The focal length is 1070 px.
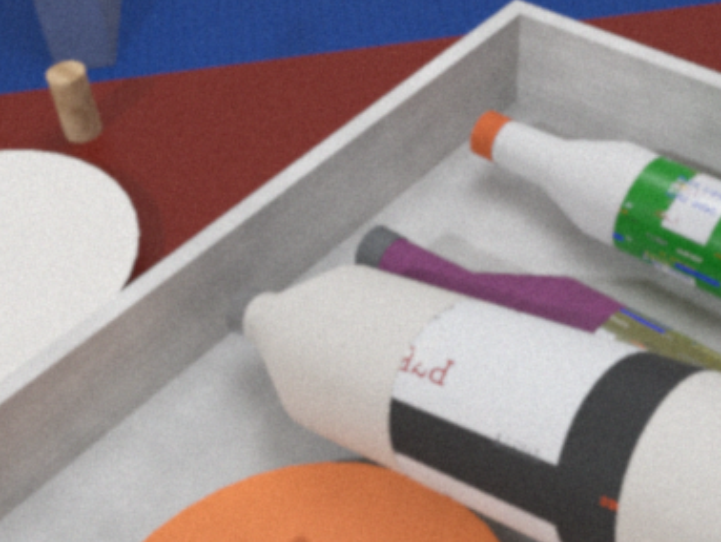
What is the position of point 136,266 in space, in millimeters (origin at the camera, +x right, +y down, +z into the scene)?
(-145, -3, 685)

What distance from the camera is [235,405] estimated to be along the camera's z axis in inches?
23.43

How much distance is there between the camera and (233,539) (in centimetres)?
51.8

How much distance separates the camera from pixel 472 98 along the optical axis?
72.6cm

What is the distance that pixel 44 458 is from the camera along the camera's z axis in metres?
0.56

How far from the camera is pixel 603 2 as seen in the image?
6.613ft

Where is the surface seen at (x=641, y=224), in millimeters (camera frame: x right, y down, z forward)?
(159, -26, 615)

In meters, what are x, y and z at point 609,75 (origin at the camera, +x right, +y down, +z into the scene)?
(0.161, -0.127, 0.703)

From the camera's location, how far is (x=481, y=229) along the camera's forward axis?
0.68 meters

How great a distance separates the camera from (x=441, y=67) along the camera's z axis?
2.252 feet

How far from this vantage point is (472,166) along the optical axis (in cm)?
72.7

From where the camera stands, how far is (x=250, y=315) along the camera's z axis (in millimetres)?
575
